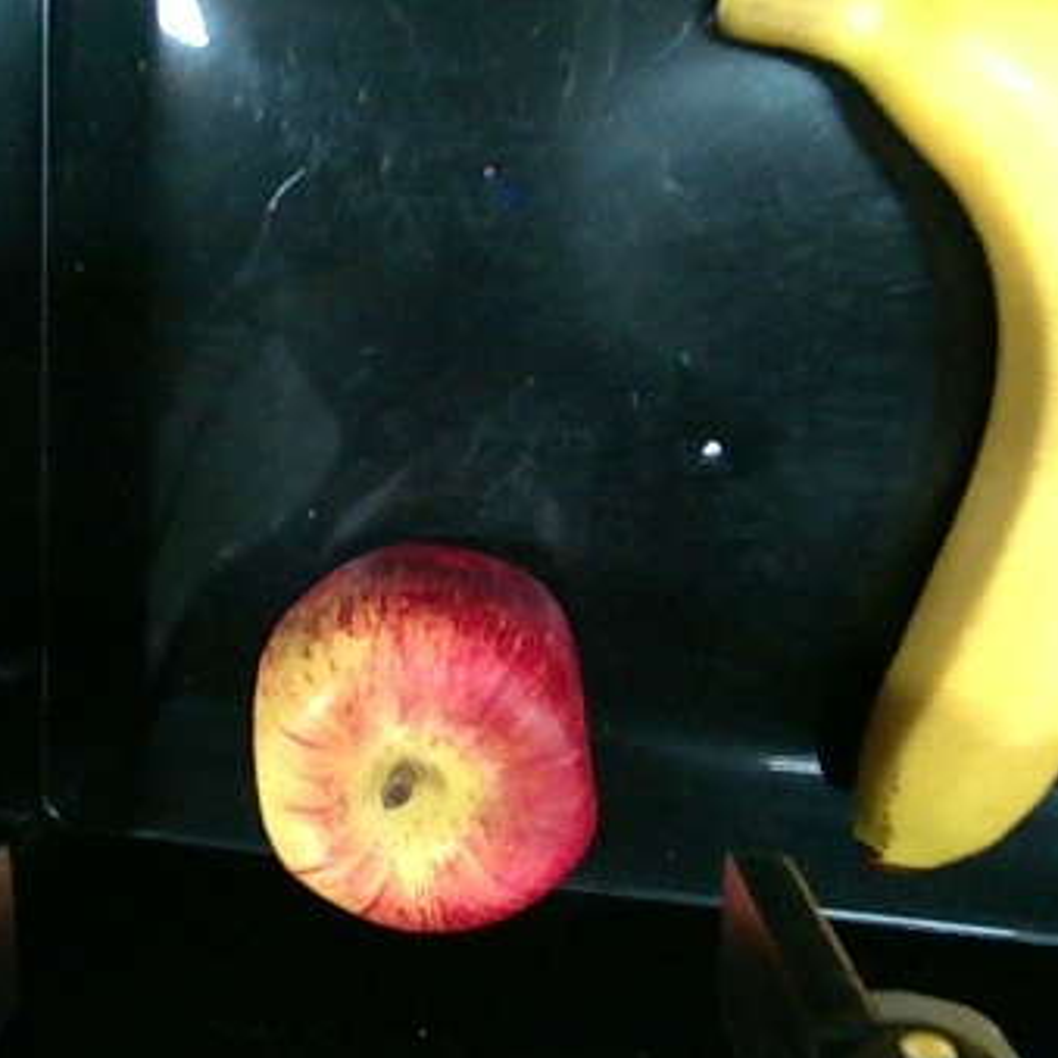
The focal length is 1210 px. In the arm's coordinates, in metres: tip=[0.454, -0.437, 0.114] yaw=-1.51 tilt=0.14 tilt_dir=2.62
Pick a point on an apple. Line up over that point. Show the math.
Apple: pixel (422, 766)
Spot straight below the gripper: (408, 750)
Gap right in the picture ≈ 0.002 m
Gap up in the picture ≈ -0.004 m
Picture right, in the arm's axes = (cos(yaw), sin(yaw)) = (cos(-1.51), sin(-1.51)) = (0.061, -0.998)
Picture up, in the arm's axes = (-sin(yaw), cos(yaw)) = (0.998, 0.061)
Move = gap right × picture right + gap up × picture up = 0.002 × (0.061, -0.998) + (-0.004) × (0.998, 0.061) = (-0.004, -0.002) m
New position = tip + move = (0.454, -0.437) + (-0.004, -0.002) = (0.450, -0.439) m
Distance to move = √((-0.004)² + (-0.002)²) = 0.004 m
Lined up already (within 0.02 m)? 0.004 < 0.02, so yes
